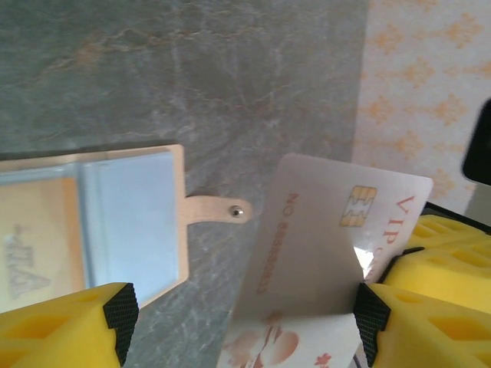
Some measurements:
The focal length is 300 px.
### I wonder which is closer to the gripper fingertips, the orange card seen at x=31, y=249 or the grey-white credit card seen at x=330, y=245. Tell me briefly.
Looks like the grey-white credit card.

